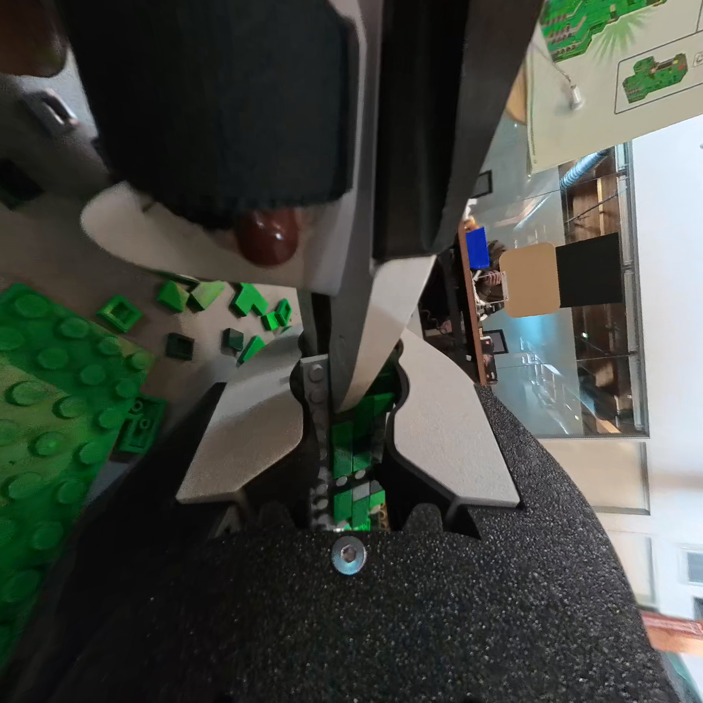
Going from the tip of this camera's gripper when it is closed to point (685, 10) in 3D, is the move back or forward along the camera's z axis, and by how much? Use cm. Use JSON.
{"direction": "forward", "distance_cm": 11.5}

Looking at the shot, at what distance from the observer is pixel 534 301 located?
57.35 inches

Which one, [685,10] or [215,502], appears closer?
[215,502]

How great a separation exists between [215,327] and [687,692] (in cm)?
624.0

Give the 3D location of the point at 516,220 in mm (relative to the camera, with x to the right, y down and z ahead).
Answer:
(1842, -1466, 3294)

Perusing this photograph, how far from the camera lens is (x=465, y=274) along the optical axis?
153.7 cm

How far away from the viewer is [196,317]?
0.109 metres

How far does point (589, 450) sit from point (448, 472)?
456.7cm

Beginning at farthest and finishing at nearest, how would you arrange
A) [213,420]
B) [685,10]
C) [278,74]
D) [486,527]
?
[685,10], [213,420], [486,527], [278,74]

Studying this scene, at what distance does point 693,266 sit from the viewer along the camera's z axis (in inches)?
110.09

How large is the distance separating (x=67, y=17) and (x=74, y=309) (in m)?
0.066

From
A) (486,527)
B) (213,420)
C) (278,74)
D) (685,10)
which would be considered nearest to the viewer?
(278,74)

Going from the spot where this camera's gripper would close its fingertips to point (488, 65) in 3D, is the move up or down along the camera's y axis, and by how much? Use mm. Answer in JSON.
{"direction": "up", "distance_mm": 28}

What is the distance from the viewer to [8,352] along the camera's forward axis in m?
0.060

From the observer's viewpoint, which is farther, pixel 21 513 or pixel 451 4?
pixel 21 513

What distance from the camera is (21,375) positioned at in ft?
0.200

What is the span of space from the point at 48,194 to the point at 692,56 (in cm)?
50.0

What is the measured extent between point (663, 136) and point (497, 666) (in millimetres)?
4362

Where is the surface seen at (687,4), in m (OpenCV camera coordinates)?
(0.292, -0.302, 0.256)

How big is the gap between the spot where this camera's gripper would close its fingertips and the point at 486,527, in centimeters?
10.0

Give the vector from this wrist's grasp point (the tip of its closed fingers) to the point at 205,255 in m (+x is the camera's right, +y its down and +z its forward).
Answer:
(-0.027, -0.008, -0.088)

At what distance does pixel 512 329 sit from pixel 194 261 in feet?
13.100

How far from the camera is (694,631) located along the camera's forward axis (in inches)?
91.78

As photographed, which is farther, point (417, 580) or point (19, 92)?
point (19, 92)

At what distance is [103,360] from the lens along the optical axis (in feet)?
0.245

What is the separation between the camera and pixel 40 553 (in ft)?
0.196

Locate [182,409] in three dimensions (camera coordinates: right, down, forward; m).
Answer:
(-0.057, 0.020, 0.099)
